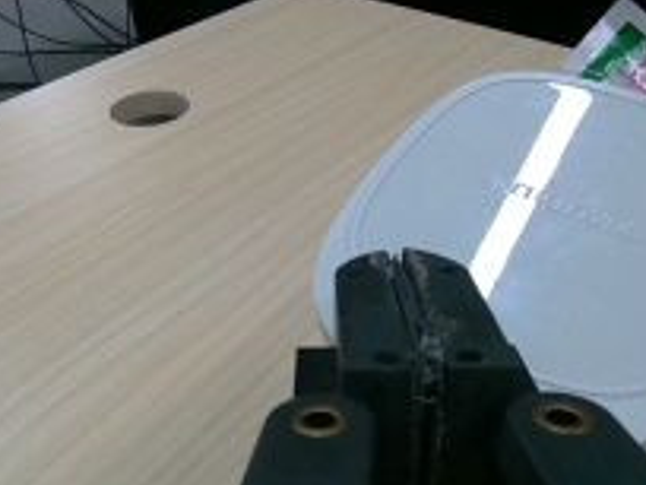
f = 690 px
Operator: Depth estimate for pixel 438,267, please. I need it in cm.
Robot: 11.0 cm.
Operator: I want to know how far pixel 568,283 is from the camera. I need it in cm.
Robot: 11.6 cm.
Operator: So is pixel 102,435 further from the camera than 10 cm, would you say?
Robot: Yes.
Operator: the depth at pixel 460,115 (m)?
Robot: 0.162 m.
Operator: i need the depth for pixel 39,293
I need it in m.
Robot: 0.299 m.
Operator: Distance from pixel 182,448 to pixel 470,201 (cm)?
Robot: 14.4 cm.
